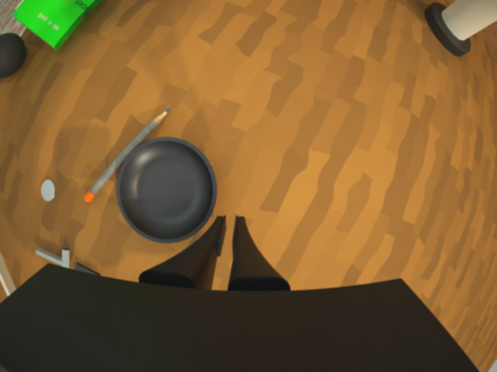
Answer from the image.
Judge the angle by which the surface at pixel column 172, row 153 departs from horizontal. about 34 deg
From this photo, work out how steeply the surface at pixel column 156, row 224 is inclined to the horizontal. about 33 deg
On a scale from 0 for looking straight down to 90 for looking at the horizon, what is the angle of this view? about 4 deg
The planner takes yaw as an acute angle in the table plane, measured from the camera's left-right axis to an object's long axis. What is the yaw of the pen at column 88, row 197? about 44 deg
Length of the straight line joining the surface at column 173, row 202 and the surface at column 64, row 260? about 4.9 inches
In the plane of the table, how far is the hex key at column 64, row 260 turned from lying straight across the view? about 10 deg
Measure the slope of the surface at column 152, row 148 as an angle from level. about 49 deg
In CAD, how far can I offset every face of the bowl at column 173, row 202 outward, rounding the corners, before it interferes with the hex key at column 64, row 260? about 3.1 inches
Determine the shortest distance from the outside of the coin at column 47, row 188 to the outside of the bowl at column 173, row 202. about 3.2 inches
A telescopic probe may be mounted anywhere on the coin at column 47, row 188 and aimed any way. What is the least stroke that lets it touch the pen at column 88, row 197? about 1.6 inches
